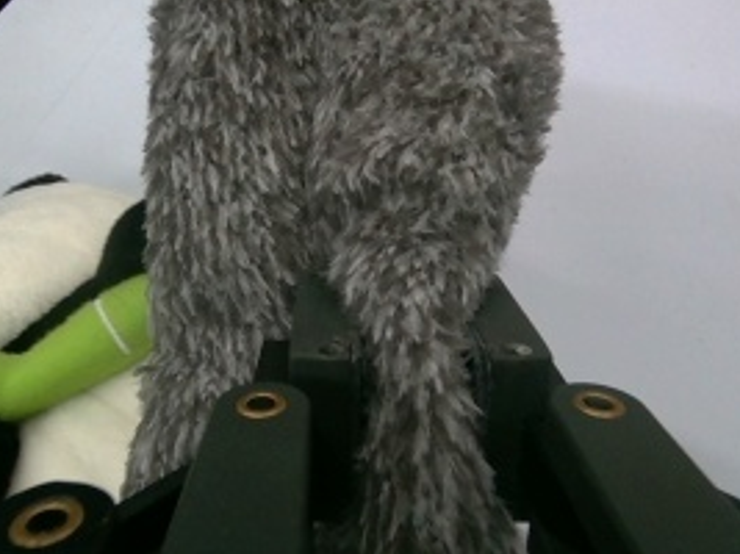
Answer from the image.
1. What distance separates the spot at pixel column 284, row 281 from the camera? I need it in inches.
4.2 inches
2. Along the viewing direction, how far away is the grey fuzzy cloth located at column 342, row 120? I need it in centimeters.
10.2 centimeters
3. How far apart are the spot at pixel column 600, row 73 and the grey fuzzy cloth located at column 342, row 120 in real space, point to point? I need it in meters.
0.201 meters
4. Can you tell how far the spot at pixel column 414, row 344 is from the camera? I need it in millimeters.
83 millimeters
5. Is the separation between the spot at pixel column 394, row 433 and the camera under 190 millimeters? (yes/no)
Yes
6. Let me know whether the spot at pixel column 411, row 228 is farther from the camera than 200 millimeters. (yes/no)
No
